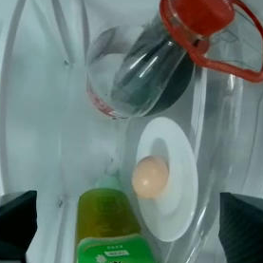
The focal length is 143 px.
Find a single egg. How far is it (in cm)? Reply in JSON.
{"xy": [150, 176], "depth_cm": 16.2}
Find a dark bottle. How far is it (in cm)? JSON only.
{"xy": [151, 69], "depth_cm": 9.6}
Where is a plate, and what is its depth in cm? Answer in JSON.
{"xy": [172, 193], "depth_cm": 15.7}
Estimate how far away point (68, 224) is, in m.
0.301
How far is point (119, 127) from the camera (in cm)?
36.6
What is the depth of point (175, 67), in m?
0.089
